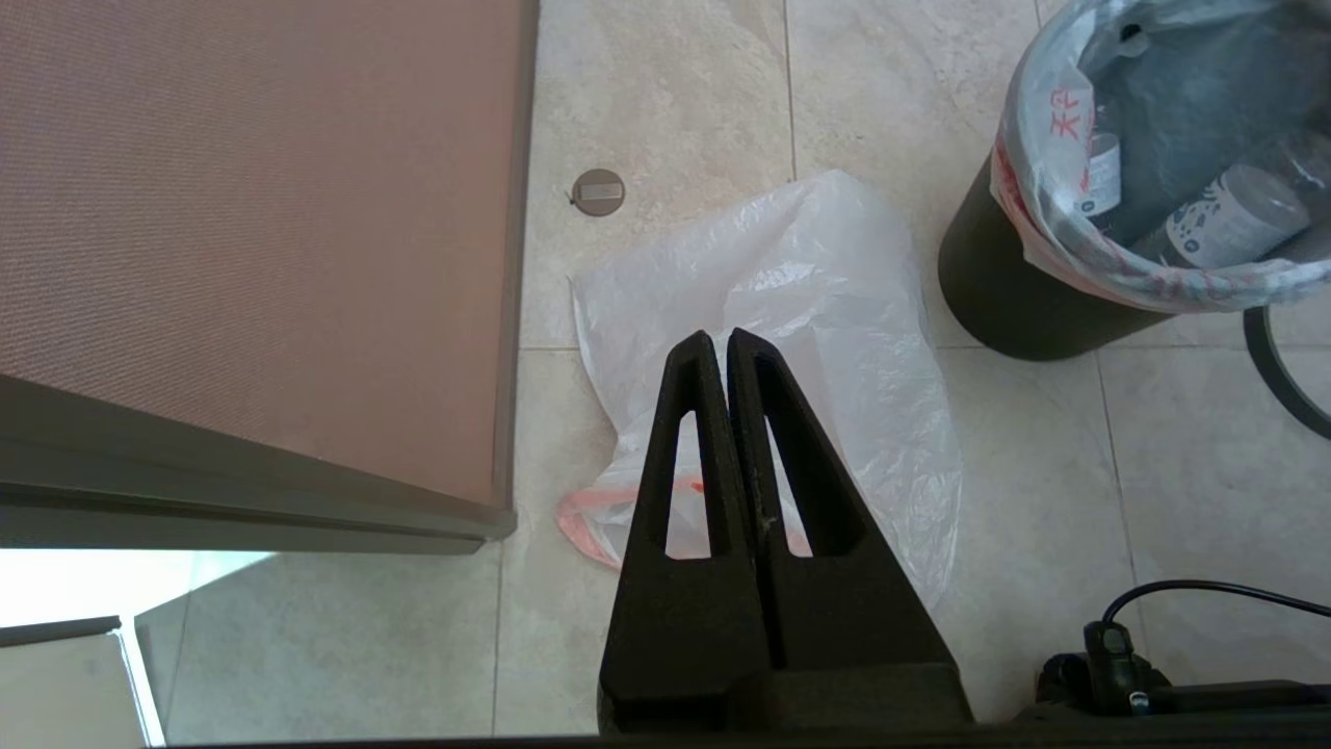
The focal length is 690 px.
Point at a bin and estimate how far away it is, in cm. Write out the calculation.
Pixel: (1009, 304)
Endpoints: (950, 223), (1096, 348)
Apparent span = √((1096 − 950)² + (348 − 223)²) = 192 px
Actual span ≈ 17.6 cm
Depth = focal length × actual span / apparent span = 690 × 17.6 / 192 = 63.3 cm
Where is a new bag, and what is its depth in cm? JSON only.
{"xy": [832, 304], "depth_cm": 56.7}
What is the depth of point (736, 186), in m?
0.778
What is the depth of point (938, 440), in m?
0.594
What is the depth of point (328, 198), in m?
0.334
